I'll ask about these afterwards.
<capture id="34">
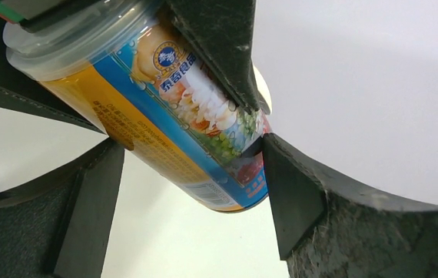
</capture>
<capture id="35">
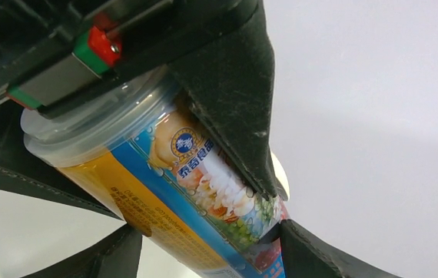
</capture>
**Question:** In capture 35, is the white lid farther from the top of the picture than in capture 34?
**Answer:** Yes.

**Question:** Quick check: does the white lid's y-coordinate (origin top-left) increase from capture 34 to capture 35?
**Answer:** Yes.

